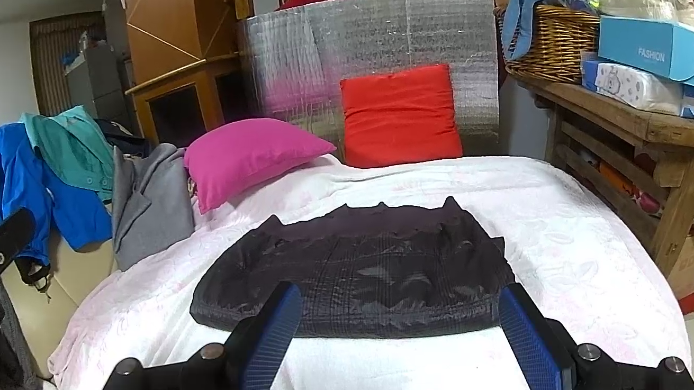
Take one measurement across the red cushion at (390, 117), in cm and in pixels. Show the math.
Real size ≈ 39.7 cm
Edge pixels: (344, 123), (454, 110)
Apparent size = √((454 − 344)² + (123 − 110)²) = 111 px
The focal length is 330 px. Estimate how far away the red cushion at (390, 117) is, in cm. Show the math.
Distance = focal length × real size / apparent size = 330 × 39.7 / 111 = 118.0 cm
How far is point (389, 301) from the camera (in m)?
0.43
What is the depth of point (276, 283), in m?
0.48
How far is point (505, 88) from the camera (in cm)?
121.0
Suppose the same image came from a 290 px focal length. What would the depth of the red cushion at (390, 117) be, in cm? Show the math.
Distance = focal length × real size / apparent size = 290 × 39.7 / 111 = 103.7 cm
